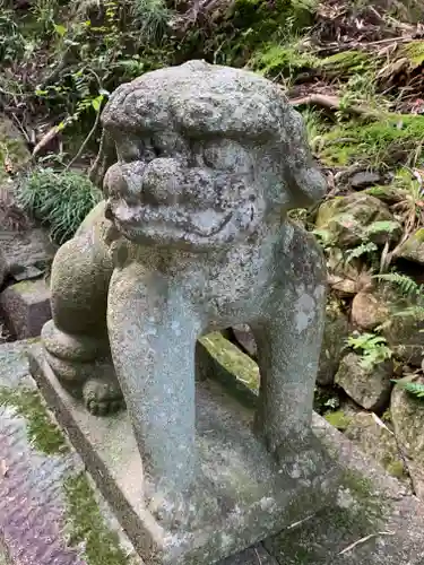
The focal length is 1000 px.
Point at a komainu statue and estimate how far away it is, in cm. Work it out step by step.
Position in the image: (195, 271)
Opposite edges: (178, 522), (205, 64)
Span in the image = √((205 − 178)² + (522 − 64)²) = 459 px
Actual span ≈ 58.0 cm
Distance = focal length × actual span ÷ span in the image = 1000 × 58.0 ÷ 459 = 126.4 cm
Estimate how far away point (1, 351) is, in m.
1.847
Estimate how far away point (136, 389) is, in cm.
127.5
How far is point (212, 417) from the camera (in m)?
1.495
